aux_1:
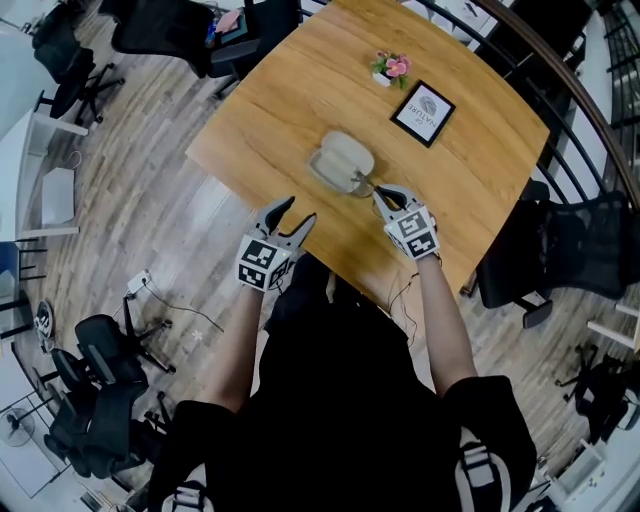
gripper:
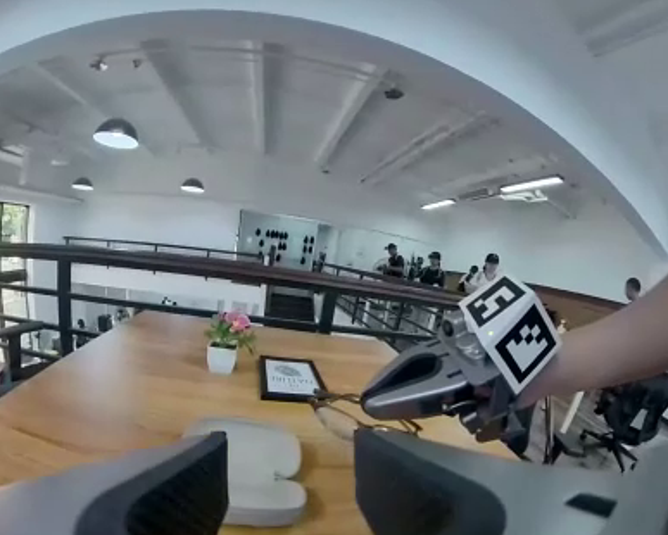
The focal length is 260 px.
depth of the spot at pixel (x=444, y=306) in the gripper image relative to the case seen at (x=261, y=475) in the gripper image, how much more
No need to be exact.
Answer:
~1.06m
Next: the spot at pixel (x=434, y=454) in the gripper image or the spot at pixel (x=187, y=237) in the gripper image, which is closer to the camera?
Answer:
the spot at pixel (x=434, y=454) in the gripper image
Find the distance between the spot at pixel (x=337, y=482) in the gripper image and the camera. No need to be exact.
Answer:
~0.29m
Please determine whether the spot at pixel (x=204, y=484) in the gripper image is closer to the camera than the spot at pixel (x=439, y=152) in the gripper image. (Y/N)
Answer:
Y
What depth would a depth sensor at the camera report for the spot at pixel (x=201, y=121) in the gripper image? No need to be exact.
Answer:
~4.46m
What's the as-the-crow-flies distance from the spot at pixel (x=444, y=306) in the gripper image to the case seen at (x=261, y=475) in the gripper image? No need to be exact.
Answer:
~1.25m
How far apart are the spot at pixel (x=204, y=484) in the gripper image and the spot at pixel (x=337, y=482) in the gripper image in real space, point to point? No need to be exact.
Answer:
~0.32m
